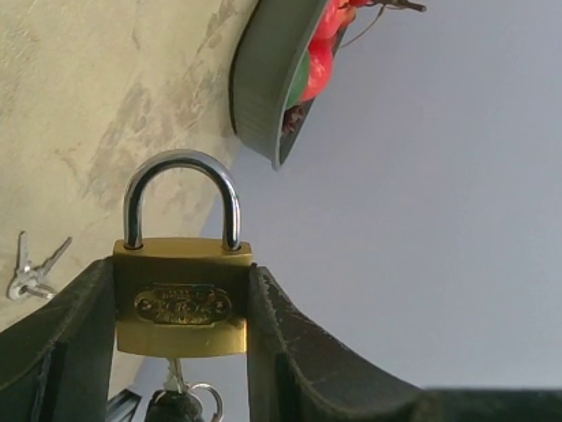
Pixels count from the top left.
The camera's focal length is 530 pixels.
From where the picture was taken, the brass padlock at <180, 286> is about 14.0 cm away.
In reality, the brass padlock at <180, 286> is 3.6 cm wide.
